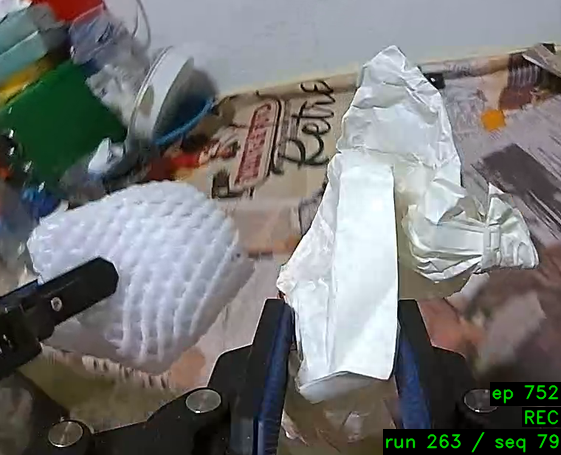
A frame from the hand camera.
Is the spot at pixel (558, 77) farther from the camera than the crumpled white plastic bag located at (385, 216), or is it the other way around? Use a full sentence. For the spot at pixel (558, 77) versus the crumpled white plastic bag located at (385, 216), the deeper object is the spot at pixel (558, 77).
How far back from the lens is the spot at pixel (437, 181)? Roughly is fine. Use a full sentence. The range from the camera to the spot at pixel (437, 181) is 132 millimeters.
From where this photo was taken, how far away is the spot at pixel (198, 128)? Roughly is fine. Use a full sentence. The spot at pixel (198, 128) appears at a camera distance of 807 millimeters.
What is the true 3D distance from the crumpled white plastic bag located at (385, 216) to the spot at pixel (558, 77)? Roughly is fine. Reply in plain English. Straight-line distance, the crumpled white plastic bag located at (385, 216) to the spot at pixel (558, 77): 628 millimeters.
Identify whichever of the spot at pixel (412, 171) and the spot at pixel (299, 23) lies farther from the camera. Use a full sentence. Of the spot at pixel (412, 171) and the spot at pixel (299, 23), the more distant from the viewpoint is the spot at pixel (299, 23).
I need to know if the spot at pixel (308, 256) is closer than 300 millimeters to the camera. yes
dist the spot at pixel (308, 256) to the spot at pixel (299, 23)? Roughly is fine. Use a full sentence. The real-world distance between the spot at pixel (308, 256) and the spot at pixel (299, 23) is approximately 678 millimeters.
